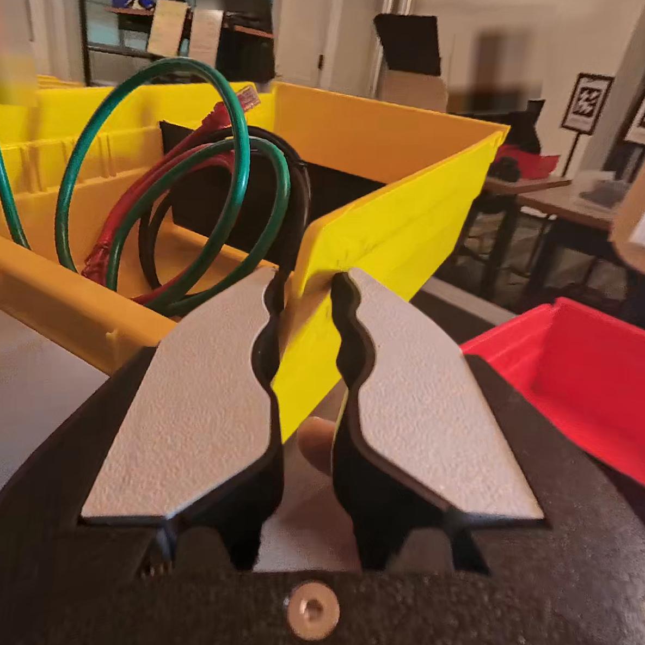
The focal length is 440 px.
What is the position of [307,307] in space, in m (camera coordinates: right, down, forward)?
(-0.005, -0.005, 0.139)

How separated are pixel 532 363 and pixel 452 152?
0.239m

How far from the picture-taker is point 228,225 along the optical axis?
0.168 meters

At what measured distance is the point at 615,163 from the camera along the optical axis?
4.744 metres

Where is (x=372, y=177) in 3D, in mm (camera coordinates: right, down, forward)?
(41, -122, 360)

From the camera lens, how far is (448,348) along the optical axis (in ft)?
0.314

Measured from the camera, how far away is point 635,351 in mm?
405

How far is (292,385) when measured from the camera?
16.0 cm

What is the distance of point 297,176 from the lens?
0.691ft

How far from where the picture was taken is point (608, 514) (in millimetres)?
65

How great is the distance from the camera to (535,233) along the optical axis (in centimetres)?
399.1

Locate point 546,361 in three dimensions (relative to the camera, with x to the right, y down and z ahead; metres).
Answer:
(0.231, 0.038, 0.461)

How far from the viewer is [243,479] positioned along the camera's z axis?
69 mm
